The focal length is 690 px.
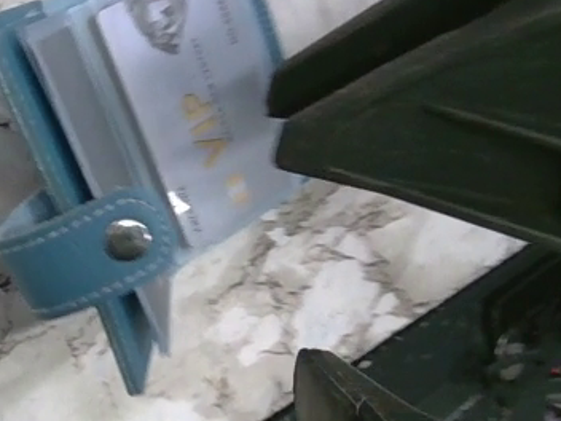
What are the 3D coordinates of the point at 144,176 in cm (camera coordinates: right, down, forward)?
(-4.7, -1.2, 23.3)

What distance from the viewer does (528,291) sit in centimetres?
42.4

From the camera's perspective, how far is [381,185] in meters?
0.181

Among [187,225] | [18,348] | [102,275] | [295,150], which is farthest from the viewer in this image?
[187,225]

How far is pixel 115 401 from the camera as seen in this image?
0.240 metres

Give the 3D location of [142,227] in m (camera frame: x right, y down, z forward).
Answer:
(-0.031, 0.004, 0.153)

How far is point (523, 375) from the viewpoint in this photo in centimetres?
42.4

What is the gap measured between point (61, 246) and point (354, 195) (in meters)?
0.197

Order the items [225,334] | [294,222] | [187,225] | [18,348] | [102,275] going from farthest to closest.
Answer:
1. [294,222]
2. [225,334]
3. [187,225]
4. [18,348]
5. [102,275]

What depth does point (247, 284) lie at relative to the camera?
0.283 m

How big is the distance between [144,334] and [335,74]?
9.2 centimetres

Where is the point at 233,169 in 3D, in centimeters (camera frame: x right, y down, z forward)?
(-1.8, -1.5, 25.5)

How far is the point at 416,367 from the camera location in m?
0.371

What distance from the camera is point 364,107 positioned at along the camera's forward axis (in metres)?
0.171

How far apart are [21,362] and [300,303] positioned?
0.130 m

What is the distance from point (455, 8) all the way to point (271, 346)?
0.153 metres

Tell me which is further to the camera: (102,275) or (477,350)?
(477,350)

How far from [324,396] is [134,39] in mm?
144

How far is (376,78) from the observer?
0.570ft

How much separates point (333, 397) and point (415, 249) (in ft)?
0.817

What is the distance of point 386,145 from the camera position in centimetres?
17.6

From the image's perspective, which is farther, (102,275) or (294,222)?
(294,222)

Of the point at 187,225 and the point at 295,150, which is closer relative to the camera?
the point at 295,150
